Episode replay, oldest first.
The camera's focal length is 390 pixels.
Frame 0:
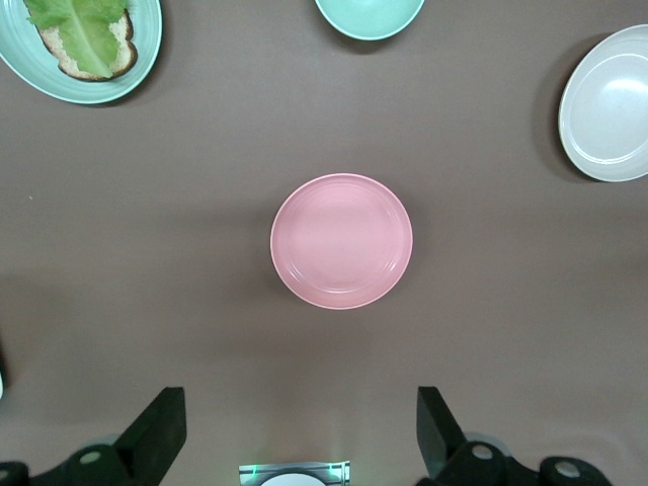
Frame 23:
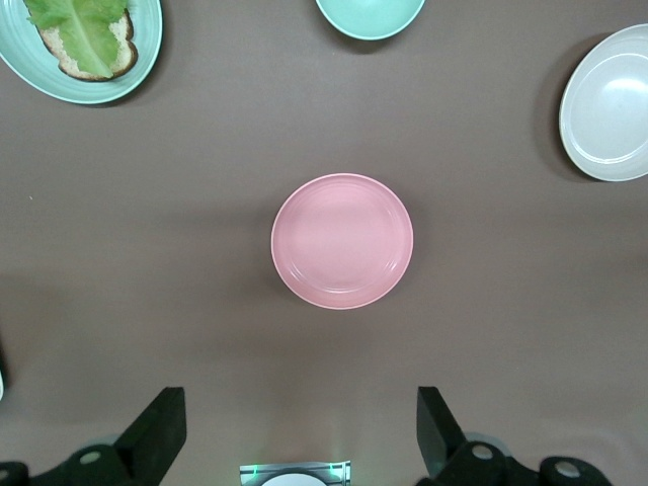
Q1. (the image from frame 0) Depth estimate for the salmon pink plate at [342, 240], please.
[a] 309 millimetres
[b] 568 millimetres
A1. b

